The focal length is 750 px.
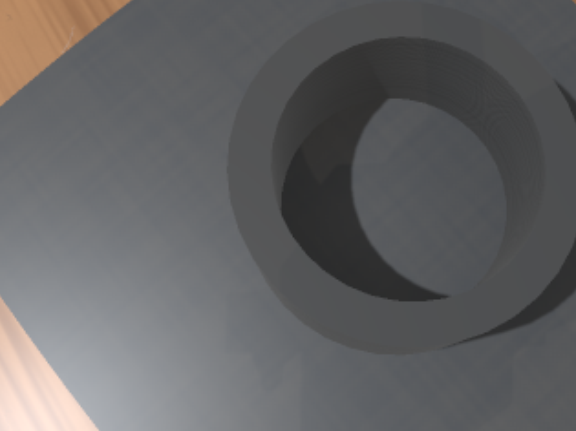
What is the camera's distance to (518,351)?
0.236m

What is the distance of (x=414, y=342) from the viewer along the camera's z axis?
0.628 feet

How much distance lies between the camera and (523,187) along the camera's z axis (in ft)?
0.735

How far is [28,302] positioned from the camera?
248 mm

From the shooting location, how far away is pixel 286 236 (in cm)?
19.9

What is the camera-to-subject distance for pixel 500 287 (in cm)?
19.4

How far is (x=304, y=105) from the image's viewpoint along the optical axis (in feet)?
0.746

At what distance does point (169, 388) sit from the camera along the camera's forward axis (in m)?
0.239
